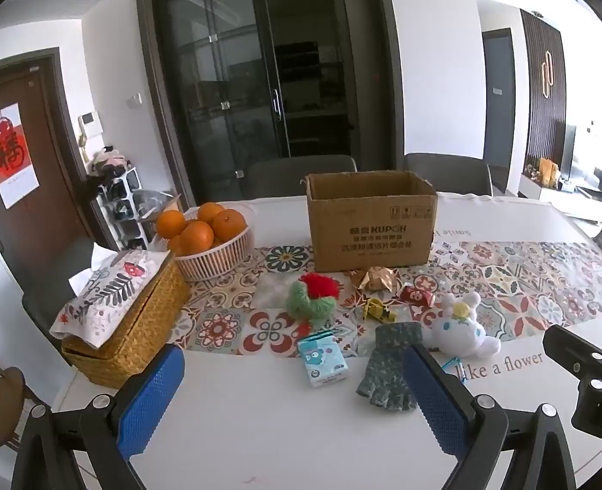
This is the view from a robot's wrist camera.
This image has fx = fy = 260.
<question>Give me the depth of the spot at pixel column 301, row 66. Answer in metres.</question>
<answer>Somewhere near 1.526 metres.</answer>
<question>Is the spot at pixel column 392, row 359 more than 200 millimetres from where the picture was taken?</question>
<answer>yes</answer>
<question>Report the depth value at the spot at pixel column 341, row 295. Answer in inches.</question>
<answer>About 18.1 inches.</answer>
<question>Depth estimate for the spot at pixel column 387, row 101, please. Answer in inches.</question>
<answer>Approximately 58.4 inches.</answer>
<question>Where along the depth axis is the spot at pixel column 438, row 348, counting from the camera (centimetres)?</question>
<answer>Maybe 33.3 centimetres.</answer>
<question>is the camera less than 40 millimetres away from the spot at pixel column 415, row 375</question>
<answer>no</answer>
